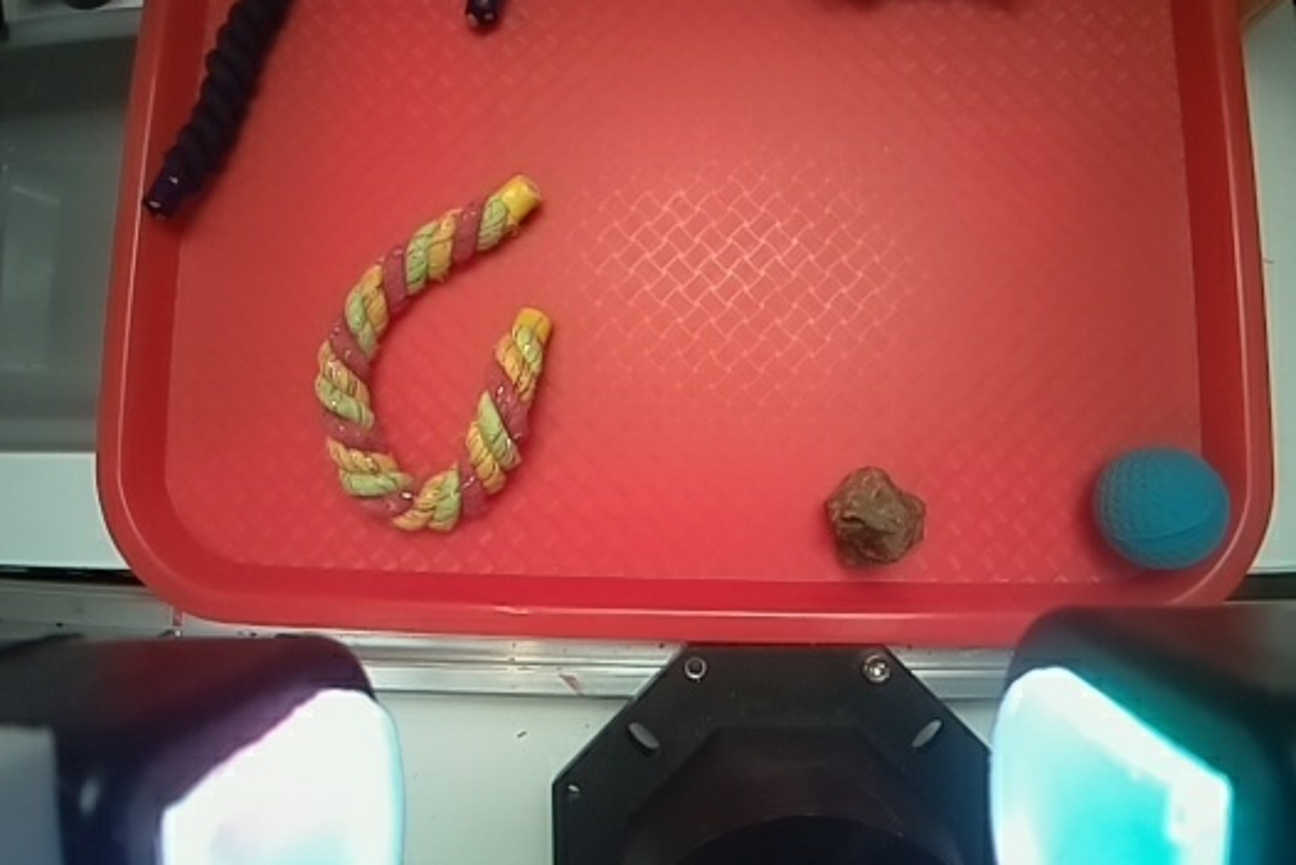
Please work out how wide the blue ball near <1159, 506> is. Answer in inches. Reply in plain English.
A gripper closing on the blue ball near <1159, 506> needs an opening of about 1.7 inches.
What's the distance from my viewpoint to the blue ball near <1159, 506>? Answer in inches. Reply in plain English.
The range from the camera to the blue ball near <1159, 506> is 10.1 inches.
